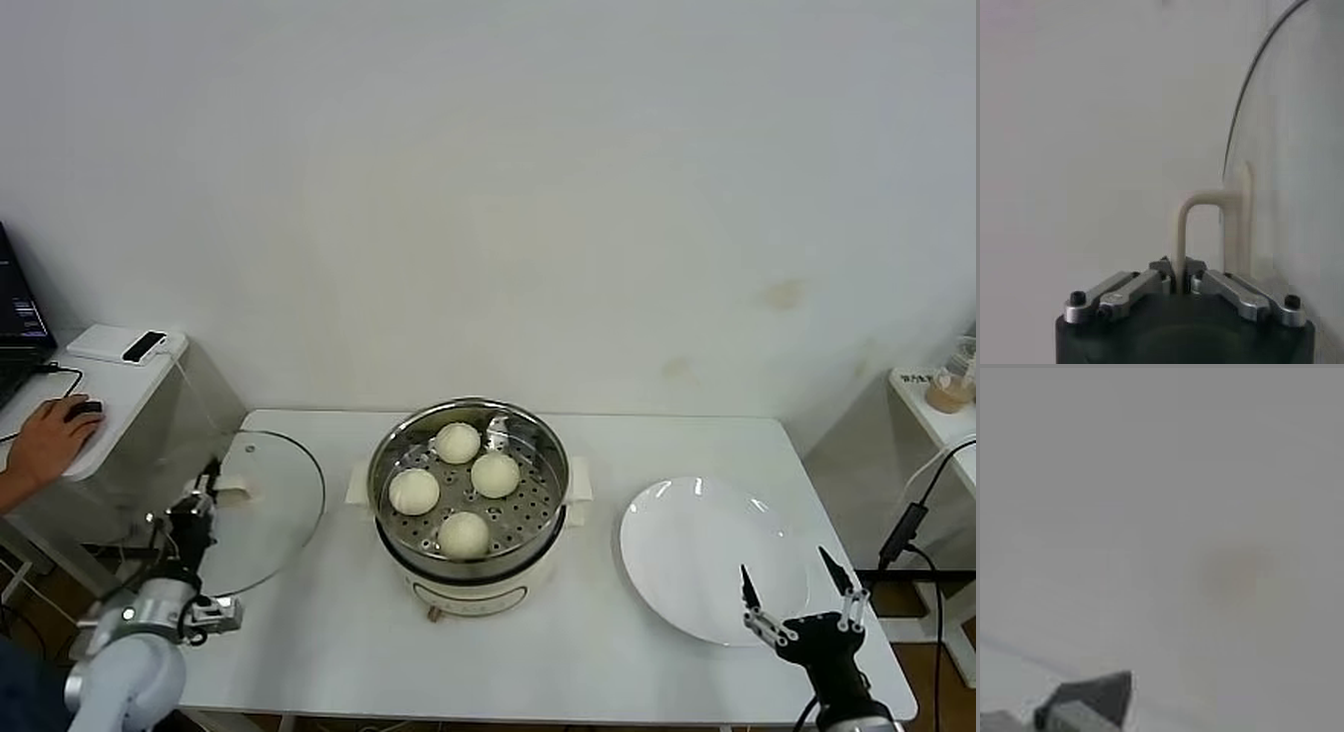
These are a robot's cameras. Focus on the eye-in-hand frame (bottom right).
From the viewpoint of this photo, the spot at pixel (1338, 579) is 0.68 meters away.
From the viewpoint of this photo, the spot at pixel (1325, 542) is 0.68 meters away.
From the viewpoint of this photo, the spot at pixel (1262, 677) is 0.71 meters away.
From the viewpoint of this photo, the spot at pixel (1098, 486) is 0.70 meters away.
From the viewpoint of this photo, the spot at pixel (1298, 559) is 0.68 meters away.
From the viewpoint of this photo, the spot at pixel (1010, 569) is 0.73 meters away.
